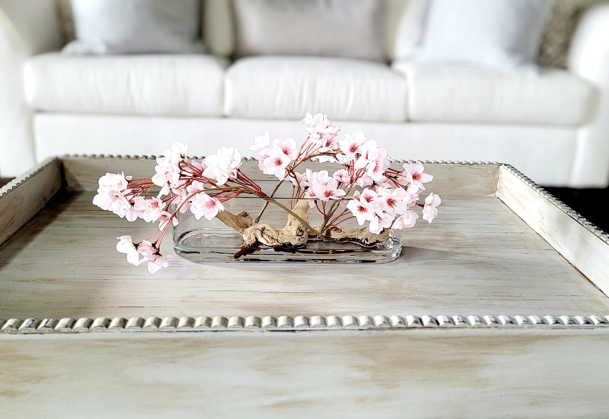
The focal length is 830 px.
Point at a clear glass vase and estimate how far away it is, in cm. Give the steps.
Location: (274, 224)
Opposite edges: (173, 231), (400, 236)
Apparent span = √((400 - 173)² + (236 - 231)²) = 227 px
True span ≈ 34.8 cm
Depth = focal length · true span / apparent span = 830 · 34.8 / 227 = 127.2 cm
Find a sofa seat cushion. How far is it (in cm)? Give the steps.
Location: (127, 84)
Opposite edges: (24, 82), (221, 86)
Apparent span = √((221 - 24)² + (86 - 82)²) = 197 px
True span ≈ 53.4 cm
Depth = focal length · true span / apparent span = 830 · 53.4 / 197 = 225.0 cm
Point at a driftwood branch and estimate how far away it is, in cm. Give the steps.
Location: (292, 231)
Opposite edges: (217, 217), (388, 236)
Apparent span = √((388 - 217)² + (236 - 217)²) = 172 px
True span ≈ 26.4 cm
Depth = focal length · true span / apparent span = 830 · 26.4 / 172 = 127.4 cm
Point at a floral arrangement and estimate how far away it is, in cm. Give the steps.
Location: (283, 162)
Opposite edges: (93, 201), (432, 177)
Apparent span = √((432 - 93)² + (201 - 177)²) = 340 px
True span ≈ 50.0 cm
Depth = focal length · true span / apparent span = 830 · 50.0 / 340 = 122.1 cm
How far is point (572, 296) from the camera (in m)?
1.185
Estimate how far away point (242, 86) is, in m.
2.233
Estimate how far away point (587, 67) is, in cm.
241.8
